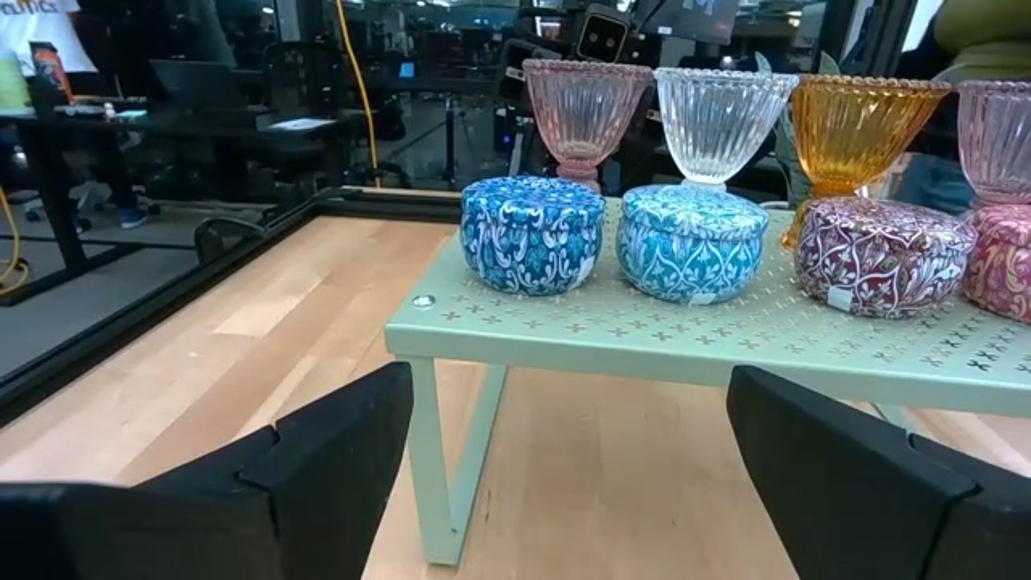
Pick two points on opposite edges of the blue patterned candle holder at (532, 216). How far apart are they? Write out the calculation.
Actual span ~ 5.7 cm
Edge pixels: (461, 231), (600, 241)
Span in pixels = sqrt((600 - 461)**2 + (241 - 231)**2) = 139 px
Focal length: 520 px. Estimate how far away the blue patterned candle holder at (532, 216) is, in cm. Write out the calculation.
Depth = focal length * actual span / span in pixels = 520 * 5.7 / 139 = 21.3 cm
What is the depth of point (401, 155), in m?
3.223
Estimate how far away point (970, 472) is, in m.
0.063
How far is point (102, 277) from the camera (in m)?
2.490
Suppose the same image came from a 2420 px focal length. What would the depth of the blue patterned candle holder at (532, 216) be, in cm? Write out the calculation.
Depth = focal length * actual span / span in pixels = 2420 * 5.7 / 139 = 99.2 cm
